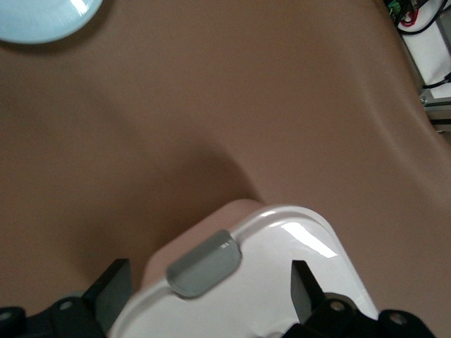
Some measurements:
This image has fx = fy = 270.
* **end effector lateral offset to the light blue plate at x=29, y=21:** 8.2 inches to the left.
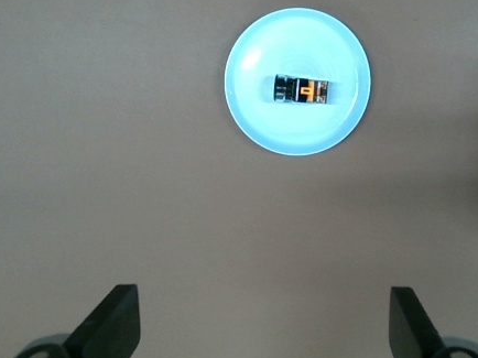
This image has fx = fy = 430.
* **end effector lateral offset to the light blue plate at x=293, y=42:** 0.5 inches to the right.
